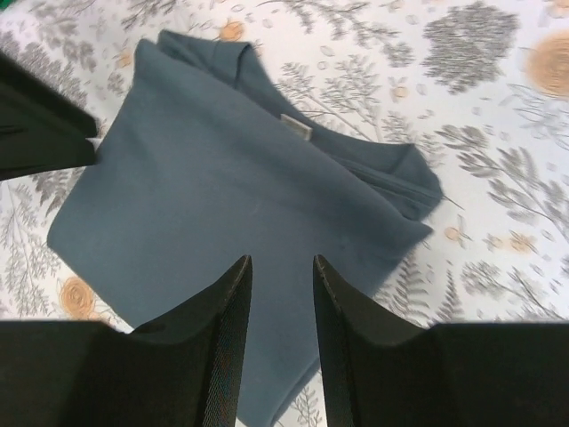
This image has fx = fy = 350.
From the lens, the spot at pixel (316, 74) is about 267 mm away.
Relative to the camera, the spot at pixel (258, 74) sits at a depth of 276 mm.
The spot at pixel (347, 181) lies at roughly 231 mm from the camera.
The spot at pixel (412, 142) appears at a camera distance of 247 mm.
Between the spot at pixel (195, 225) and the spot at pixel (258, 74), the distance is 129 mm.
